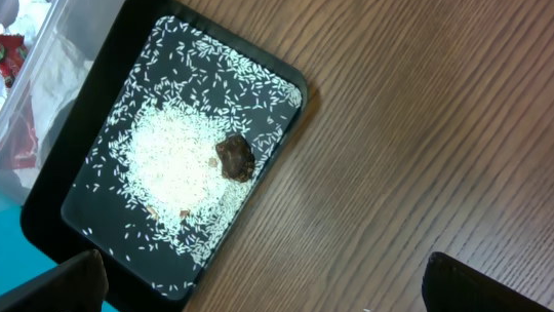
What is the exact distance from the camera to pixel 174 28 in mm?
319

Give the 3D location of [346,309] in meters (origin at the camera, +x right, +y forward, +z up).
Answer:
(0.064, 0.315, -0.143)

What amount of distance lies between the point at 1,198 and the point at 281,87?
303mm

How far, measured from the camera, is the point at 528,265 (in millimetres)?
289

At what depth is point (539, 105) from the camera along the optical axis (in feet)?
0.914

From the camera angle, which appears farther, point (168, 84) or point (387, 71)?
point (168, 84)

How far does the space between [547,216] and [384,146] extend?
14.2 cm

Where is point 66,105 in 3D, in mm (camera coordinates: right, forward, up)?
(-200, 304, 48)

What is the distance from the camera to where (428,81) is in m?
0.290

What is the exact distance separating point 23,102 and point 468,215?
395 mm

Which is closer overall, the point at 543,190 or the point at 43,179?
the point at 543,190

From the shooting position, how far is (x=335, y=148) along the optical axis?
30.6 centimetres

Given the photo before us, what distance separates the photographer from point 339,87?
0.302 metres

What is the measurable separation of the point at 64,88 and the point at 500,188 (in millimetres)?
399

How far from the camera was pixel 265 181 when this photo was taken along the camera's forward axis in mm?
318

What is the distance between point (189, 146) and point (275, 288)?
16.2cm

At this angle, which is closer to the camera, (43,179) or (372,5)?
(372,5)

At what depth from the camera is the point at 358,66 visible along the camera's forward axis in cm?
29.8

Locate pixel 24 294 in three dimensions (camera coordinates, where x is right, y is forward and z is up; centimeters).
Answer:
(-5.1, 6.5, -2.8)

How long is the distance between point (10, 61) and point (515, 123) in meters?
0.442

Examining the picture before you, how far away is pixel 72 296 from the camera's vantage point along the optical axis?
0.256ft
